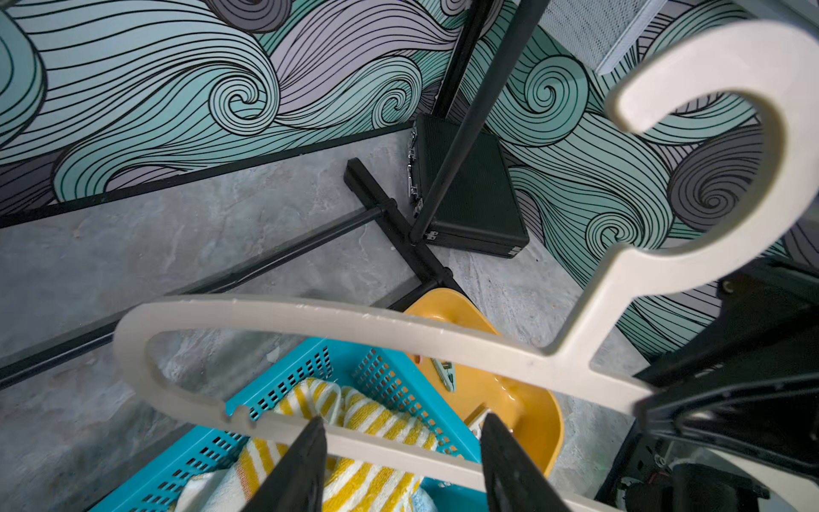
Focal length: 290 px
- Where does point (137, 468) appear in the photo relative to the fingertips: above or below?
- Below.
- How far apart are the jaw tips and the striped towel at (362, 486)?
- 17.5 cm.
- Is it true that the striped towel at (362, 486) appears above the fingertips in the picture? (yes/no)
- No.
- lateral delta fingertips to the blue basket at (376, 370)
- Left by 3.2 cm.
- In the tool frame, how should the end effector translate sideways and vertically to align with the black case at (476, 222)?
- Right by 12.8 cm and down by 8.5 cm.
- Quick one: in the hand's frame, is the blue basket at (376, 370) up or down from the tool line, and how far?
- Down by 17.1 cm.
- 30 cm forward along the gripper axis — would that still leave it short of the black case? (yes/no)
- Yes.
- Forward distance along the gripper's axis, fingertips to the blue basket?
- 18.4 cm.
